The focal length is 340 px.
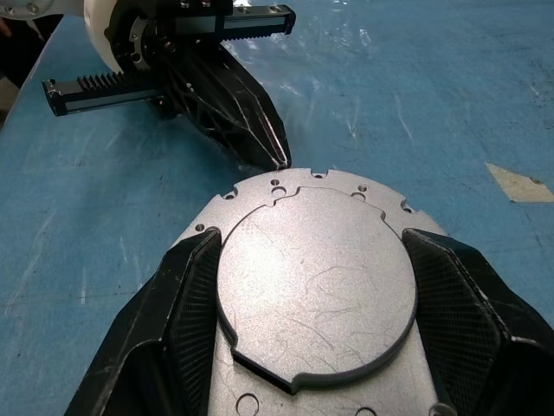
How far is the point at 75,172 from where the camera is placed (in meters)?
0.176

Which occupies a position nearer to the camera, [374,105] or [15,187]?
[15,187]

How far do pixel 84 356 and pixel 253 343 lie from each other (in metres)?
0.081

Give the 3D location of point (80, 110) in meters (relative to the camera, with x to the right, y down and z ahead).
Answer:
(-0.087, -0.045, 0.152)

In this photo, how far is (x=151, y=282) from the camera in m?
0.074

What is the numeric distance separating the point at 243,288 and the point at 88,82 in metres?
0.125

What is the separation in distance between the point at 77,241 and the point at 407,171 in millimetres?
166

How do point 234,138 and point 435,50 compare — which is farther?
point 435,50

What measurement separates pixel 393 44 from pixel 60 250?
0.882ft

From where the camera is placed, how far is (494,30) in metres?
0.292

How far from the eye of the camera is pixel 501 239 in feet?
0.519

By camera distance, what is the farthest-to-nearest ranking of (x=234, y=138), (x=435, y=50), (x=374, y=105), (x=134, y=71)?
1. (x=435, y=50)
2. (x=374, y=105)
3. (x=134, y=71)
4. (x=234, y=138)

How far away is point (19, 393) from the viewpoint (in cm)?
11.5

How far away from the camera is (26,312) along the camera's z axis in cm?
13.2

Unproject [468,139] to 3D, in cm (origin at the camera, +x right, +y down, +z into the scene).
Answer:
(11.6, -4.2, 20.1)

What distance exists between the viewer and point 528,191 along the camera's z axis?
0.582 ft

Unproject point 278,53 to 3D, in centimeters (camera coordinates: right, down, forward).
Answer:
(0.4, -11.7, 25.2)

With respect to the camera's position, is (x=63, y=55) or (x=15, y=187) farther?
(x=63, y=55)

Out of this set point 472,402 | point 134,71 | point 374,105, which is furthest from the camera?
point 374,105

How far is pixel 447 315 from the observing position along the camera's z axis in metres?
0.077

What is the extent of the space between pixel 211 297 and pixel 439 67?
0.822 feet

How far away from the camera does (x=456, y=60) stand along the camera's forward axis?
0.847 ft

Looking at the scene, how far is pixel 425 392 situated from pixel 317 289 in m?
0.032
